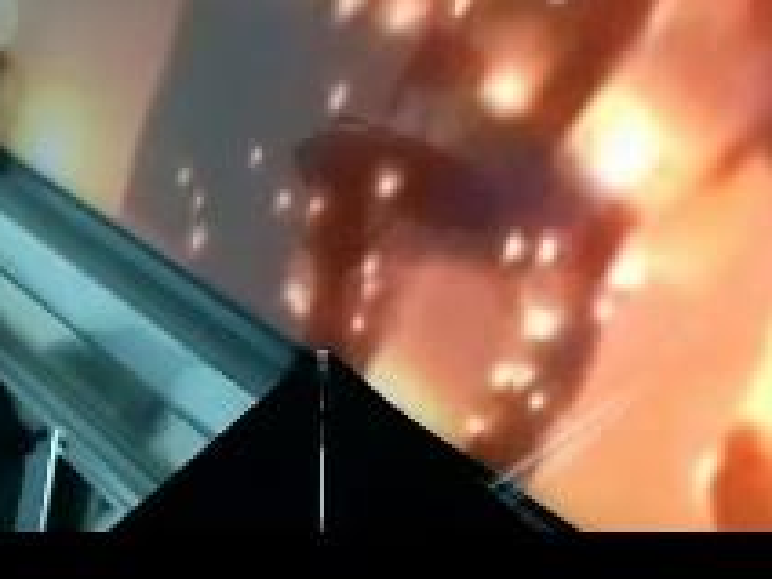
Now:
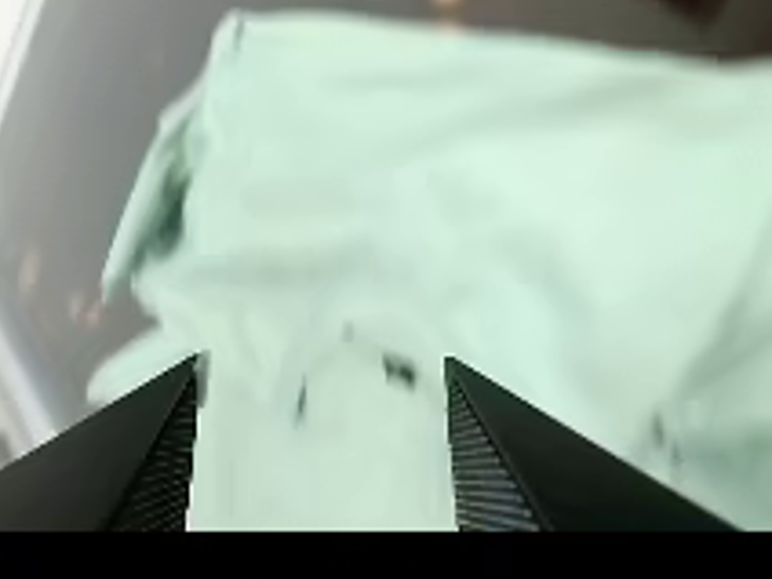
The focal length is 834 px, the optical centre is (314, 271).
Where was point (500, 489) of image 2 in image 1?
on the gripper
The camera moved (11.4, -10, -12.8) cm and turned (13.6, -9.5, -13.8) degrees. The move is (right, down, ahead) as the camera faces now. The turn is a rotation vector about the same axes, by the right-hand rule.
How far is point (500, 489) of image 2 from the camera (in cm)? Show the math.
Same point in image 1: it moves with the camera, so can't triangulate
Depth by eye ~ 15.2 cm
